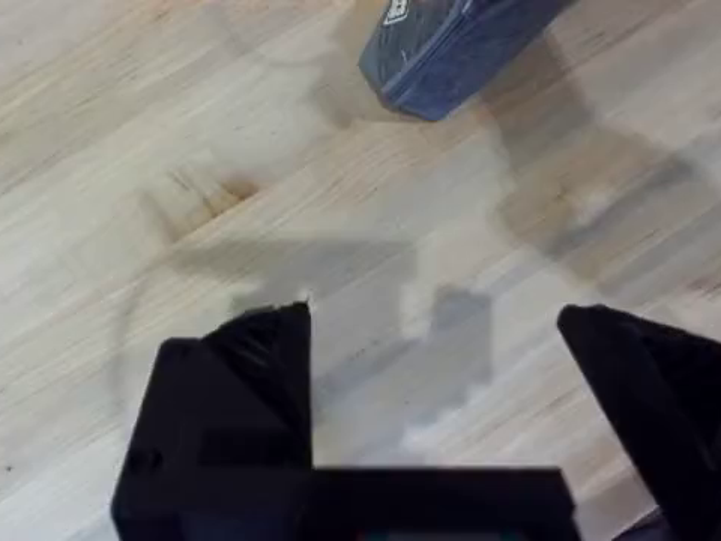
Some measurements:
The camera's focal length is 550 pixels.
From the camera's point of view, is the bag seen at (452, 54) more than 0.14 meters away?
Yep
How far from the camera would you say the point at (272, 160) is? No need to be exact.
0.40 meters
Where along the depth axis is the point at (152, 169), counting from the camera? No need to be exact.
0.38 meters
